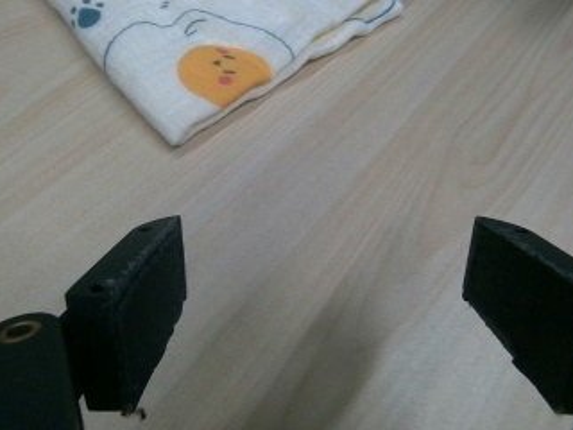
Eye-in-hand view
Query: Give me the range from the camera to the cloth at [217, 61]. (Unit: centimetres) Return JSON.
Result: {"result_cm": 16.0}
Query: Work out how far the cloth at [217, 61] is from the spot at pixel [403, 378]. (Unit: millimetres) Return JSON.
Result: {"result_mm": 138}
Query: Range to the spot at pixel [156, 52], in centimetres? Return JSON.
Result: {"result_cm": 15.8}
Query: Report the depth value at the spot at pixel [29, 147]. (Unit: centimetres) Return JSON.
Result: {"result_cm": 14.5}
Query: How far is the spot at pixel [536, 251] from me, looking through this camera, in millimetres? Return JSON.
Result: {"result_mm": 75}
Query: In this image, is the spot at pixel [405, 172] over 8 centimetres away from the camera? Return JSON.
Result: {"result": true}
